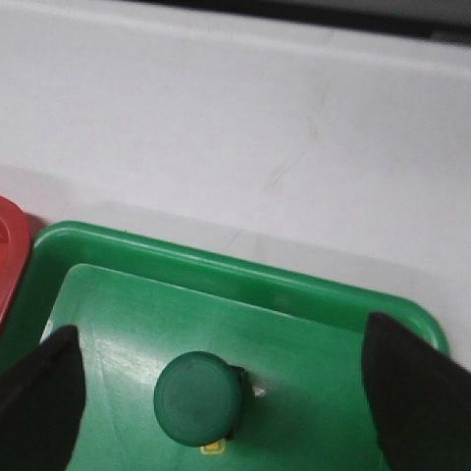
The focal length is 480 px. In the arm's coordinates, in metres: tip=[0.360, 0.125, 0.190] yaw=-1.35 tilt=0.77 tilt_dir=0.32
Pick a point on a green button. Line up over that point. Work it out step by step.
Green button: at (197, 394)
Going straight down, the gripper lands at: (262, 402)
Error right in the image ≈ -0.025 m
Error up in the image ≈ -0.002 m
Image right, in the arm's axes = (cos(yaw), sin(yaw)) = (cos(-1.35), sin(-1.35)) = (0.219, -0.976)
Image up, in the arm's axes = (-sin(yaw), cos(yaw)) = (0.976, 0.219)
Move = error right × image right + error up × image up = -0.025 × (0.219, -0.976) + (-0.002) × (0.976, 0.219) = (-0.007, 0.024) m
Target = tip + move = (0.360, 0.125) + (-0.007, 0.024) = (0.353, 0.149) m
Distance to move = √((-0.007)² + 0.024²) = 0.025 m
Already lined up (within 0.02 m)? 0.025 ≥ 0.02, so no
